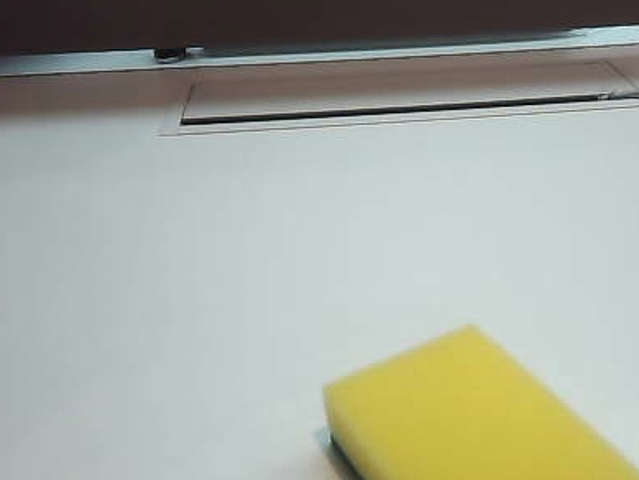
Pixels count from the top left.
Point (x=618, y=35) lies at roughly 72.4 cm from the camera.
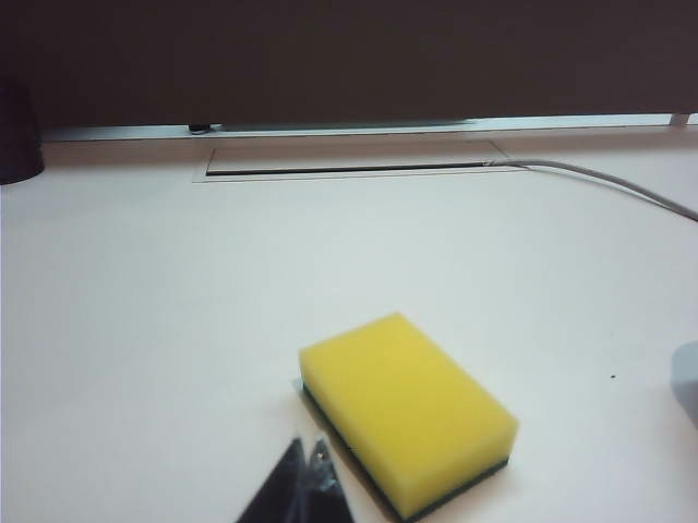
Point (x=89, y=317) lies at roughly 35.7 cm from the camera.
